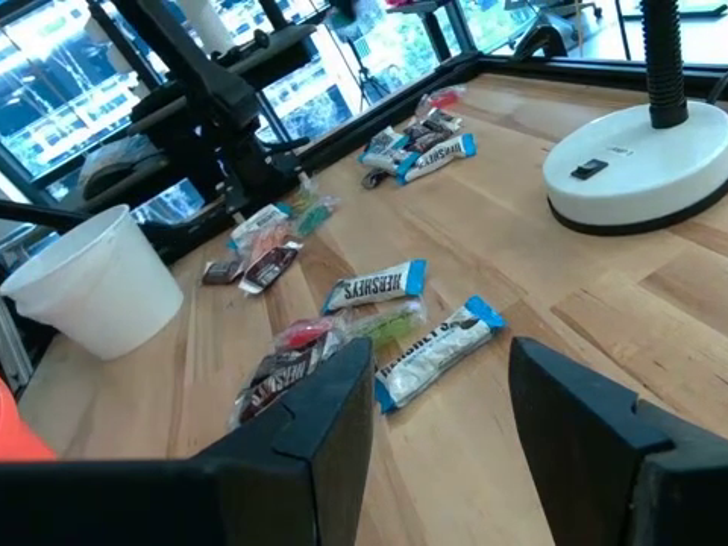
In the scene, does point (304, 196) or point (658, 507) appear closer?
point (658, 507)

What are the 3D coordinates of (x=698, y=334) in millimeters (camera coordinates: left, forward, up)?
(-166, 230, -30)

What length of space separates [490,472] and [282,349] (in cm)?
20.4

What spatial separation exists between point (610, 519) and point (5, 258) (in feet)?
2.65

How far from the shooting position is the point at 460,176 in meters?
0.49

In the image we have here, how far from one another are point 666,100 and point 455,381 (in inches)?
9.37

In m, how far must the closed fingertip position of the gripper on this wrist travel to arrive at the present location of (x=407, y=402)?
0.19

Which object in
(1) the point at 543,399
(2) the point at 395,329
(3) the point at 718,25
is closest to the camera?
(1) the point at 543,399

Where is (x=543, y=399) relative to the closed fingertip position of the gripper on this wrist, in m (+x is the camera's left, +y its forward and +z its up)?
(-0.013, -0.025, -0.003)

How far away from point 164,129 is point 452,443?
41.34 inches

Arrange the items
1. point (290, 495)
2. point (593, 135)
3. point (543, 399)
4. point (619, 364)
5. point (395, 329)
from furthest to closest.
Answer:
point (593, 135), point (395, 329), point (619, 364), point (543, 399), point (290, 495)

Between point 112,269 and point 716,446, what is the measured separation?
1.791ft

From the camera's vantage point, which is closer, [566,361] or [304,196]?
[566,361]

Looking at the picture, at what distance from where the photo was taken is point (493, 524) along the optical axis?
0.21 m

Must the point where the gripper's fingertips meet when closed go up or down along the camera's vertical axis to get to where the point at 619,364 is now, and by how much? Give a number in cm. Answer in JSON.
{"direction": "down", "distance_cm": 2.8}

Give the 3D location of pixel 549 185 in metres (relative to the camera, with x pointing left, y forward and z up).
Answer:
(-0.134, 0.345, 0.063)

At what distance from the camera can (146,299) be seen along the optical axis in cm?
54.3

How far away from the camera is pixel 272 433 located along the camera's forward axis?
0.07m

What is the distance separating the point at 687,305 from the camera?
24.6 cm

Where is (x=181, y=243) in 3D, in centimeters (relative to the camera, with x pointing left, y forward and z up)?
(26.2, 72.9, 4.3)

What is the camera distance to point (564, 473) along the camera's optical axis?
76 mm

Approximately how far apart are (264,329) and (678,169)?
341 millimetres

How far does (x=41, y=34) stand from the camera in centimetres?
318.6

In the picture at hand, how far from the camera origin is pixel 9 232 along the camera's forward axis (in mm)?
787

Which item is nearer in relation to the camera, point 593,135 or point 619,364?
point 619,364

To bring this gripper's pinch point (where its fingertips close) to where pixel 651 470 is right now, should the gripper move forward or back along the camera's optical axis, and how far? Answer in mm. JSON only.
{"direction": "back", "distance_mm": 54}

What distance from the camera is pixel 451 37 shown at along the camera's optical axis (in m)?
3.24
